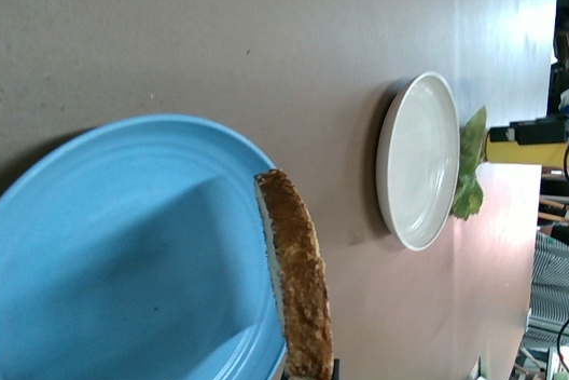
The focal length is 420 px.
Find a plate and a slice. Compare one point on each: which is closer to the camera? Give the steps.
Plate: pixel (110, 287), depth ≈ 21.3 cm
Slice: pixel (299, 287), depth ≈ 13.2 cm
Comparison: 13.2 < 21.3
Closer: slice
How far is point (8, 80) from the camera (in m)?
0.174
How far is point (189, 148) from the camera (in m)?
0.236
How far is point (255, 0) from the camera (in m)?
0.276
